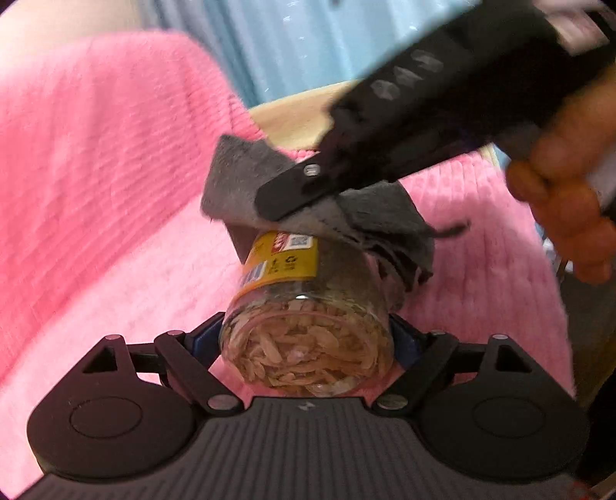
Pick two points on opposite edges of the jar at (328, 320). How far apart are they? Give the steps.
Real size ≈ 6.4 cm
Edges: (231, 302), (389, 332)
Size in the image = √((389 - 231)² + (332 - 302)²) = 161 px
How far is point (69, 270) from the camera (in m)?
0.34
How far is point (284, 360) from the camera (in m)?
0.11
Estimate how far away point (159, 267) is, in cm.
35.9
